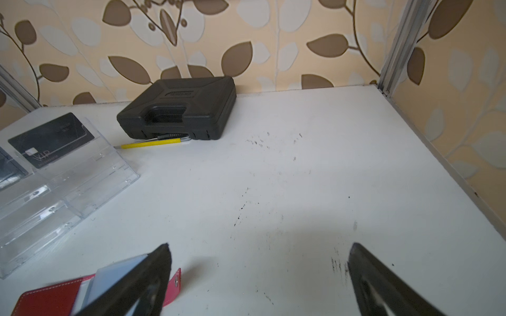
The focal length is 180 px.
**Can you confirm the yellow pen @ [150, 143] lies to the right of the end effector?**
no

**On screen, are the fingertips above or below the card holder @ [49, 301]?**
In the camera image, the fingertips are above the card holder @ [49, 301].

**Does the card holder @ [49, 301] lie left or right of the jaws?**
From what I can see, left.

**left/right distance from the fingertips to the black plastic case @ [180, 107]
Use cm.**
Just about 17.3cm to the left.

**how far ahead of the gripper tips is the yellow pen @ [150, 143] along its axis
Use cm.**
About 31.2cm along the axis.

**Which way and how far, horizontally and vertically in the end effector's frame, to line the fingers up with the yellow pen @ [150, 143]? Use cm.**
Move 24.9cm to the left and 7.3cm down.

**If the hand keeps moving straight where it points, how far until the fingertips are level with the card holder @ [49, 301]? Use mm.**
Approx. 56mm.

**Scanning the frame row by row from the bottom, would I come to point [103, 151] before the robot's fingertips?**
No.

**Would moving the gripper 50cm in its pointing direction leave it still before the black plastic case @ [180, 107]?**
no

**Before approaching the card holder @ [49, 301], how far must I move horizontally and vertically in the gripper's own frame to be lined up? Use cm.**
Move 25.5cm to the left and 15.9cm down.

